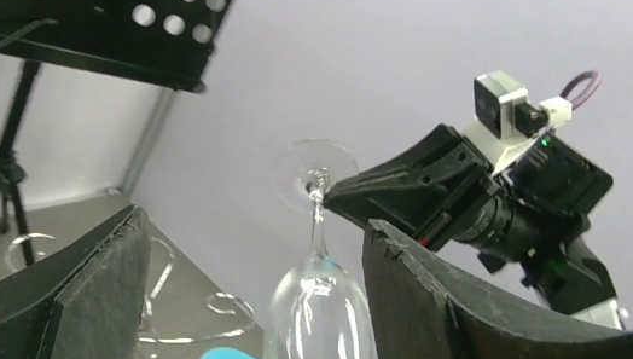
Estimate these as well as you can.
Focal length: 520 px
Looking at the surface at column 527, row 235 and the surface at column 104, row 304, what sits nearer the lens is the surface at column 104, row 304.
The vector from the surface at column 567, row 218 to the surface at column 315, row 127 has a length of 56.8 centimeters.
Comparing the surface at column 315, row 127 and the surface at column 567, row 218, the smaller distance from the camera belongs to the surface at column 567, row 218.
